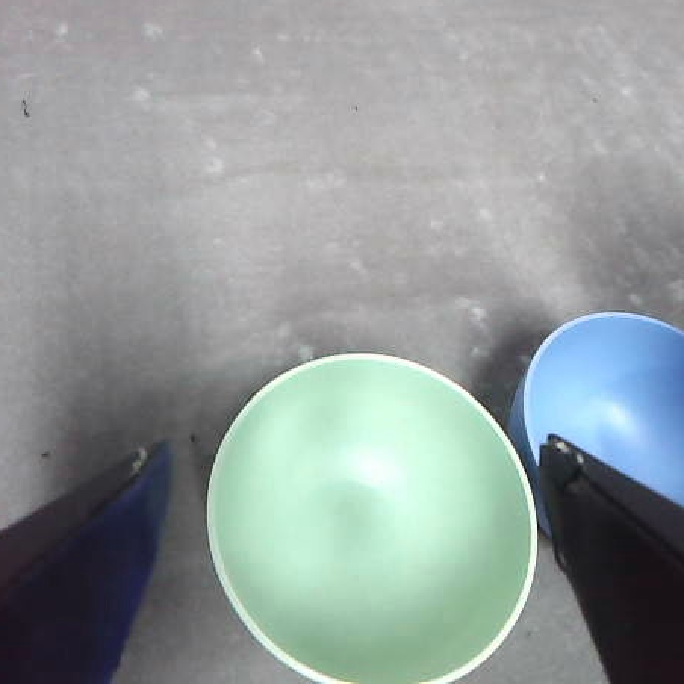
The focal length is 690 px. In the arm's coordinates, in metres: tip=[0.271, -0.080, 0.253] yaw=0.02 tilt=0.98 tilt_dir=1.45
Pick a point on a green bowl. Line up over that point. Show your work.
Green bowl: at (373, 519)
Spot straight below the gripper: (270, 636)
Error right in the picture: about 0.056 m
Error up in the picture: about 0.072 m
Picture right, in the arm's axes = (cos(yaw), sin(yaw)) = (cos(0.02), sin(0.02)) = (1.000, 0.020)
Picture up, in the arm's axes = (-sin(yaw), cos(yaw)) = (-0.020, 1.000)
Move = error right * picture right + error up * picture up = 0.056 * (1.000, 0.020) + 0.072 * (-0.020, 1.000) = (0.055, 0.073) m
Target = tip + move = (0.271, -0.080) + (0.055, 0.073) = (0.326, -0.007) m
Distance to move = sqrt(0.055^2 + 0.073^2) = 0.091 m
Lined up before moving (within 0.02 m)? 0.091 >= 0.02, so no
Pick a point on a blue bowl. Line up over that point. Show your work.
Blue bowl: at (657, 429)
Spot straight below the gripper: (270, 636)
Error right in the picture: about 0.230 m
Error up in the picture: about 0.132 m
Picture right, in the arm's axes = (cos(yaw), sin(yaw)) = (cos(0.02), sin(0.02)) = (1.000, 0.020)
Picture up, in the arm's axes = (-sin(yaw), cos(yaw)) = (-0.020, 1.000)
Move = error right * picture right + error up * picture up = 0.230 * (1.000, 0.020) + 0.132 * (-0.020, 1.000) = (0.227, 0.137) m
Target = tip + move = (0.271, -0.080) + (0.227, 0.137) = (0.498, 0.057) m
Distance to move = sqrt(0.227^2 + 0.137^2) = 0.265 m
Lined up before moving (within 0.02 m)? 0.265 >= 0.02, so no
